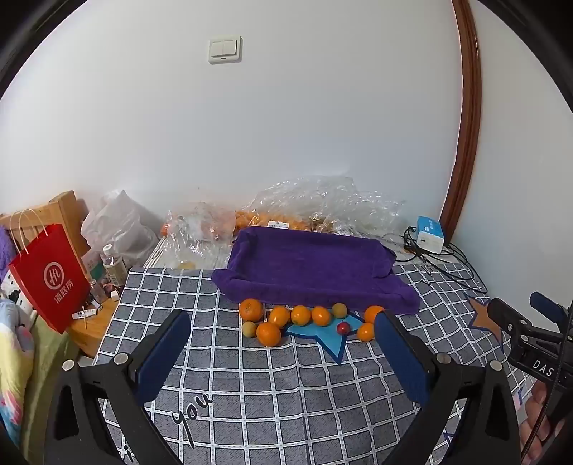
Q: Taking 0.92 m as the threshold, is pixel (x=276, y=282) beyond it from the camera?
A. No
B. Yes
A: A.
Q: At what distance from the camera does pixel (x=353, y=202) appear?
A. 0.59 m
B. 0.34 m
A: A.
Q: how far away is pixel (x=353, y=202) from pixel (x=159, y=170)
A. 0.29 m
B. 0.41 m
C. 0.20 m
D. 0.59 m
A: D.
Q: Farther one, pixel (x=179, y=301) or pixel (x=159, y=170)?
A. pixel (x=179, y=301)
B. pixel (x=159, y=170)
A: B.
Q: Checking: how far is pixel (x=183, y=78) from my camera right now?
A. 2.16 m
B. 1.27 m
C. 0.44 m
D. 0.74 m
A: C.
Q: What's the distance to pixel (x=283, y=156) from the camera position?
A. 0.58 m
B. 1.56 m
C. 2.56 m
D. 0.95 m
A: A.
